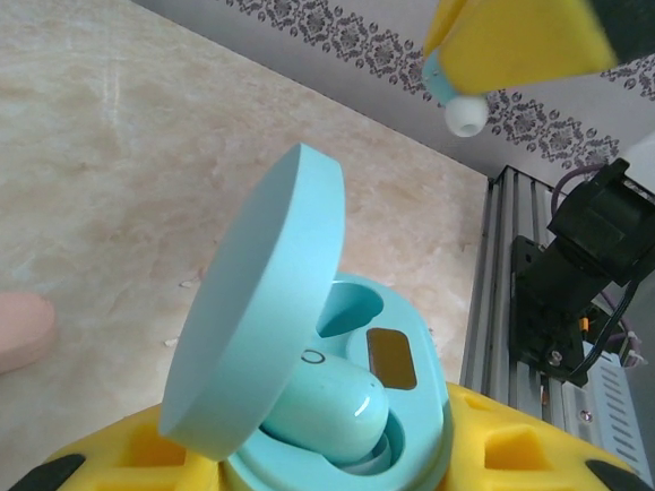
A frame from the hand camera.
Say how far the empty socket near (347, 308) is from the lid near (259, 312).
~5.8 cm.
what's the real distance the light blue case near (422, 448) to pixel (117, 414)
~22.8 cm.
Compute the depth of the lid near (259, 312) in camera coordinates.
~4.9 cm.
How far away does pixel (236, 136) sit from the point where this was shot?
~50.2 cm.
